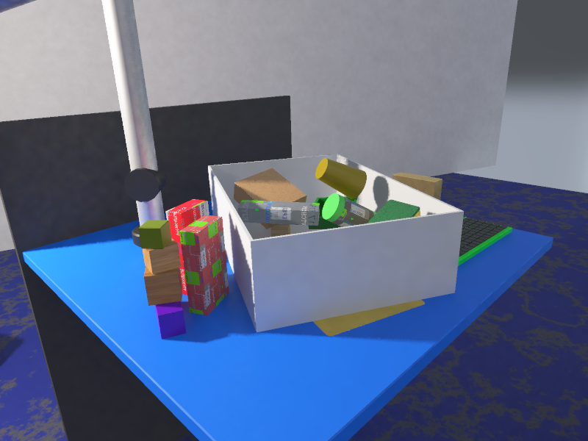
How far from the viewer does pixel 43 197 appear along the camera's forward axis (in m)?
1.111

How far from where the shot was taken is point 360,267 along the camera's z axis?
758mm

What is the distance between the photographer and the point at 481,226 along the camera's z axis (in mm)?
1130

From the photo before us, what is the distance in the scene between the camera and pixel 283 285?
2.373ft

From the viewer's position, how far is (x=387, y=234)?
753 millimetres

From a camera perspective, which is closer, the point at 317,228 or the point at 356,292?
the point at 356,292

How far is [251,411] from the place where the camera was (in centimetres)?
56.7

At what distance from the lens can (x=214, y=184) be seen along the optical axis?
1096mm

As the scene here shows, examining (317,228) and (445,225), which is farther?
(317,228)

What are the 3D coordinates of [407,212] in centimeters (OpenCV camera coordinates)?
(22.1, -1.6, 83.3)

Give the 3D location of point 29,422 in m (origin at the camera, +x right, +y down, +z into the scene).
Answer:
(-1.065, 0.814, 1.718)

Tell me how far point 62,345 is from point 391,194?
101.6 cm

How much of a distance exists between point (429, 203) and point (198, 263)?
0.476 m

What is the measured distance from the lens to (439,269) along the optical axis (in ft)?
2.670

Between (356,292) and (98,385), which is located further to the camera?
(98,385)

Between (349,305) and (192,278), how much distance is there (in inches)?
11.39

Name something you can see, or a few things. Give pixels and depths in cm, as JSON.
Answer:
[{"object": "cube", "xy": [163, 287], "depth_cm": 73.6}, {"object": "block", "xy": [154, 234], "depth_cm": 70.9}, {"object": "box", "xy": [279, 212], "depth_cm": 95.6}]

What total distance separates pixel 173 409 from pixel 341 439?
238mm
